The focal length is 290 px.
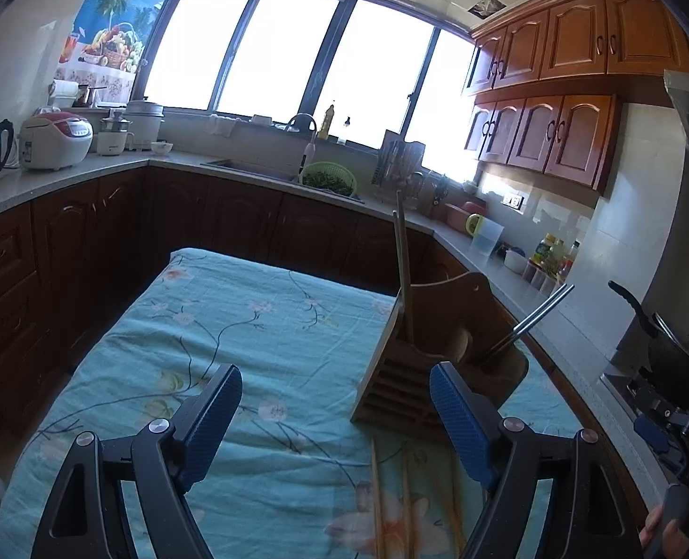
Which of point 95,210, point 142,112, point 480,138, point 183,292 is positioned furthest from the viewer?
point 480,138

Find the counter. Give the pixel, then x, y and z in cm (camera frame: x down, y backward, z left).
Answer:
(247,344), at (8.0, -34.2, 12.1)

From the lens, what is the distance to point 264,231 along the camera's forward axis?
126.6cm

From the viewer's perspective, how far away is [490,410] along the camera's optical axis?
7.8 centimetres

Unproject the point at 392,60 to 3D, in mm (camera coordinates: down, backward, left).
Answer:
(-1498, -1546, -335)

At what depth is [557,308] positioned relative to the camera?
2.743 feet

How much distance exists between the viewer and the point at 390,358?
0.816 feet

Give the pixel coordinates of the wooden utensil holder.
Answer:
[426, 365]

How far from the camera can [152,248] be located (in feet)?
4.053

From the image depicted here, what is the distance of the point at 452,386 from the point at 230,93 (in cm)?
212.3

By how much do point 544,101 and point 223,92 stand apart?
1911mm

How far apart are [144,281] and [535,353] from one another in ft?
5.677

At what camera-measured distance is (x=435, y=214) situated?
1.670 meters

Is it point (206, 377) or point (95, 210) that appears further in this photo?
point (95, 210)

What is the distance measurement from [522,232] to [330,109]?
4.296ft

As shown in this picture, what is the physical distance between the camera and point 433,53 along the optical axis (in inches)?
59.83

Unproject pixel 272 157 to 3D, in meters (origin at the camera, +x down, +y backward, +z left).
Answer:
(-0.737, -1.601, 0.425)

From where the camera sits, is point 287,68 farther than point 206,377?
Yes

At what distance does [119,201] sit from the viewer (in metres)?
0.929
